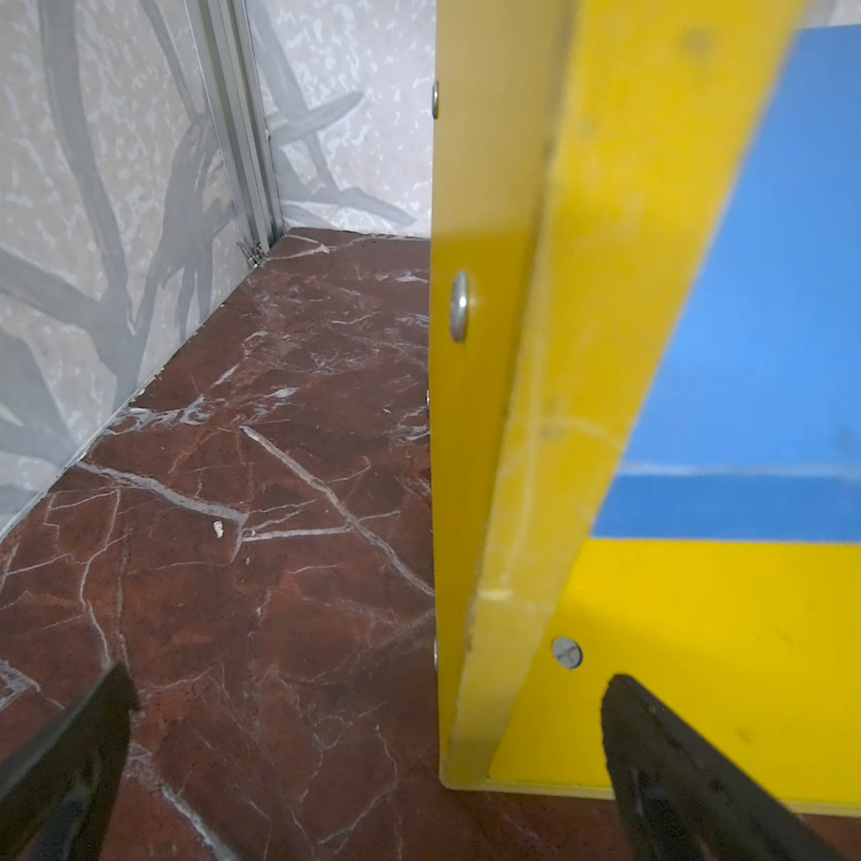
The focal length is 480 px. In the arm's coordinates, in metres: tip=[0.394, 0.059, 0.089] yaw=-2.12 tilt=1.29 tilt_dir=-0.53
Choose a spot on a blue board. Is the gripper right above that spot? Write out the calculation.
Blue board: at (848, 414)
Spot straight below the gripper: (381, 810)
Gap right in the image ≈ 0.058 m
Gap up in the image ≈ 0.004 m
Image right, in the arm's axes = (cos(yaw), sin(yaw)) = (cos(-2.12), sin(-2.12)) = (-0.522, -0.853)
Image up, in the arm's axes = (-sin(yaw), cos(yaw)) = (0.853, -0.522)
Move = gap right × image right + gap up × image up = 0.058 × (-0.522, -0.853) + 0.004 × (0.853, -0.522) = (-0.027, -0.052) m
Goal = tip + move = (0.394, 0.059) + (-0.027, -0.052) = (0.367, 0.007) m
Distance to move = √((-0.027)² + (-0.052)²) = 0.059 m
Lined up (within 0.02 m)? 0.059 ≥ 0.02, so no
